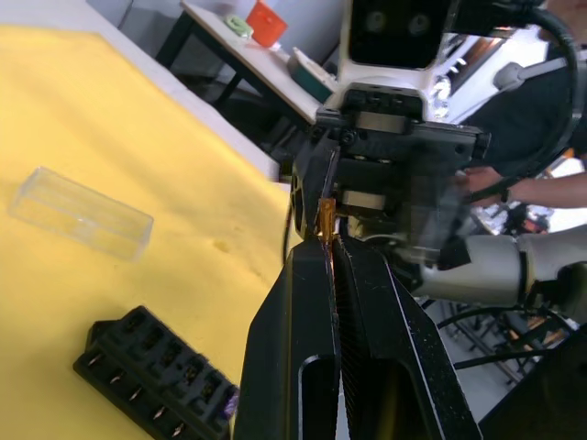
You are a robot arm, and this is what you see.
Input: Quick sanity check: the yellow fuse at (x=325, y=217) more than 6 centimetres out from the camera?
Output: Yes
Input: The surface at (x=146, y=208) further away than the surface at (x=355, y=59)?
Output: Yes
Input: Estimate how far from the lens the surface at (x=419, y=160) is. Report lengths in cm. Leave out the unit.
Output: 15.1
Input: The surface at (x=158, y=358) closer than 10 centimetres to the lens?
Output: No
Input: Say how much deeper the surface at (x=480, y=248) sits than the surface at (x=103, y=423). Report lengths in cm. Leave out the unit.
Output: 13.5
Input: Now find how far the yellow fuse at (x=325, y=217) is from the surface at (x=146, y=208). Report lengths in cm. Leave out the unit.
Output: 26.7
